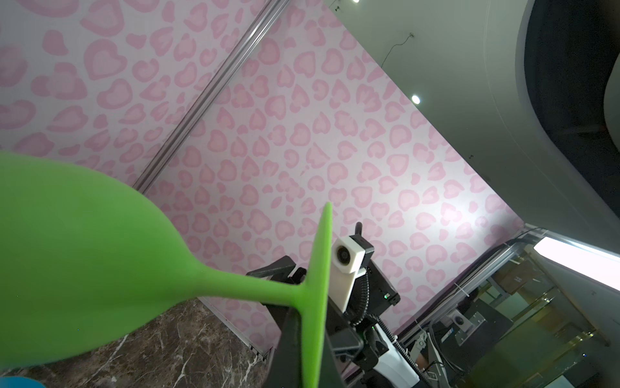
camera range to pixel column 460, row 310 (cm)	74.6
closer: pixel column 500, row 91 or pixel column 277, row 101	pixel column 277, row 101
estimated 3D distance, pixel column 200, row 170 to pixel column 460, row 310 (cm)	101.1
